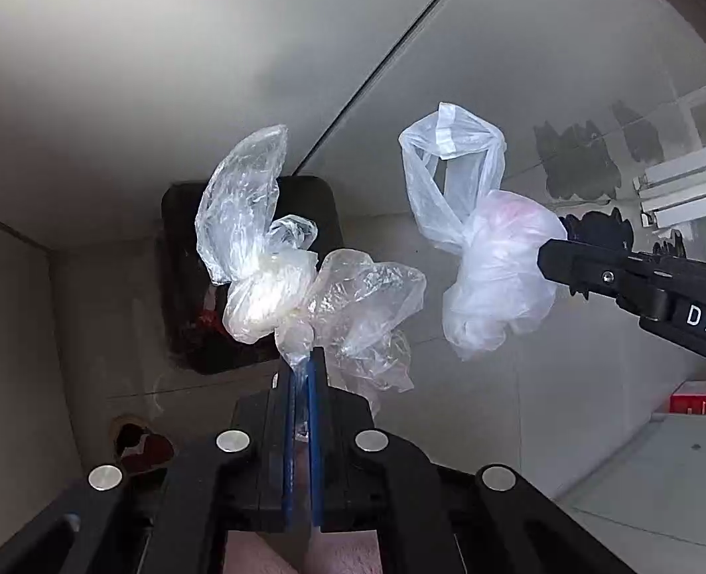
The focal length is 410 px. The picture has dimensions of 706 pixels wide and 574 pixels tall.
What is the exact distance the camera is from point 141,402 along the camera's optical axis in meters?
0.644

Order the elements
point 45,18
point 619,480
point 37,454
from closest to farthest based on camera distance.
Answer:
point 45,18 < point 37,454 < point 619,480

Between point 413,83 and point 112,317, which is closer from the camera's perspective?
point 413,83

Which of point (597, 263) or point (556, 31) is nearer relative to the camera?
point (597, 263)

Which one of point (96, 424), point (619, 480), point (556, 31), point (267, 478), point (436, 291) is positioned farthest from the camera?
point (619, 480)

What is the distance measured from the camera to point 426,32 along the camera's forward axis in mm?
204

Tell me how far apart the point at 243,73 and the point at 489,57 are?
0.167 m

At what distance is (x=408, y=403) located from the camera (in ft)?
2.860

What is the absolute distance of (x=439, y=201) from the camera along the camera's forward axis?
13.4 cm

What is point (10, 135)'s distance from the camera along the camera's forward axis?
19.5cm

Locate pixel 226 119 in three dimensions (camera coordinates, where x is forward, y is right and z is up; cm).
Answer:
(27.6, -9.2, 12.5)

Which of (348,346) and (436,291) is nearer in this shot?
(348,346)

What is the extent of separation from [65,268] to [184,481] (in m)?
0.725

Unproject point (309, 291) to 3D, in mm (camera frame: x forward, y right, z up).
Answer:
(129, -14, -1)

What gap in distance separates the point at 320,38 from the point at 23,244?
1.687ft

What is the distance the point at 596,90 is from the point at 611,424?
133.6 centimetres

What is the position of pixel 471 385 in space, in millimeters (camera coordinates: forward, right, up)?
(946, 290, -238)

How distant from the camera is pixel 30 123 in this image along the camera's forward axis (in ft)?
0.627

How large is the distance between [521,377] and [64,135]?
43.02 inches

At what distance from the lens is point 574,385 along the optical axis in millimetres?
1115

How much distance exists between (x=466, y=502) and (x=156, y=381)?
708 millimetres

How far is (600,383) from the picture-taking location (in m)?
1.175

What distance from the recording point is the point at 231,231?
0.463 ft
